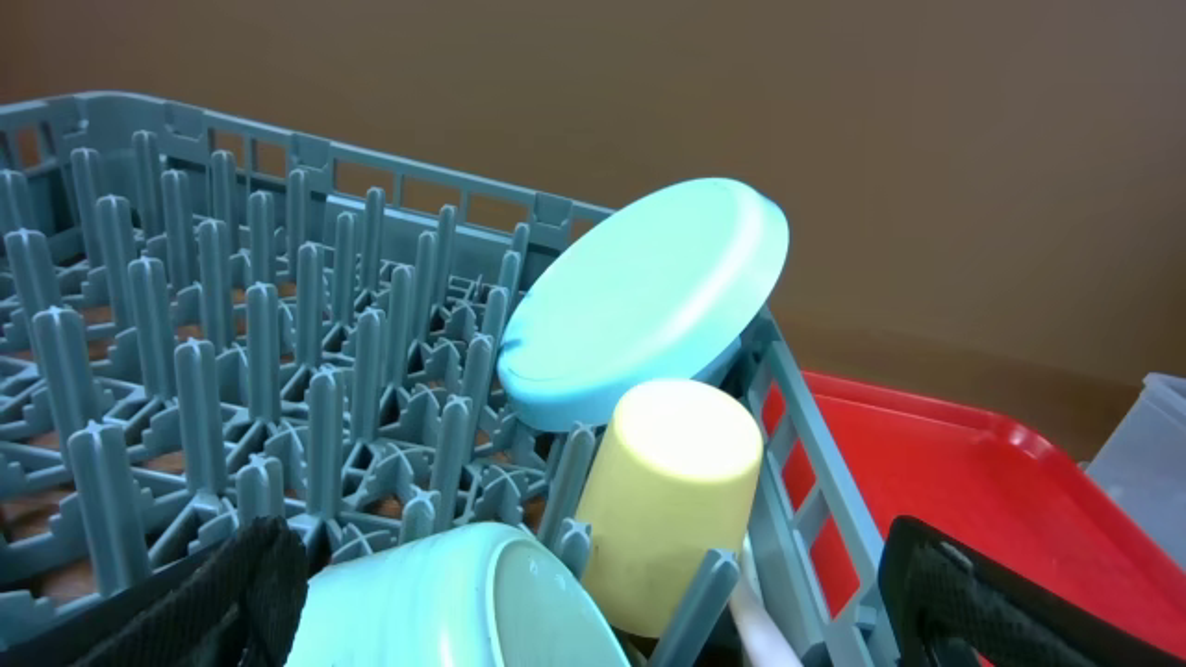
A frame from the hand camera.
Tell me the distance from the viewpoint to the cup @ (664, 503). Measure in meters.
0.221 m
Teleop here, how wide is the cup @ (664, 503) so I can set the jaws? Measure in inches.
2.5 in
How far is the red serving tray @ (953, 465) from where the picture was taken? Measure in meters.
0.461 m
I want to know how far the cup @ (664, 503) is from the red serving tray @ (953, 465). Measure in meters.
0.350 m
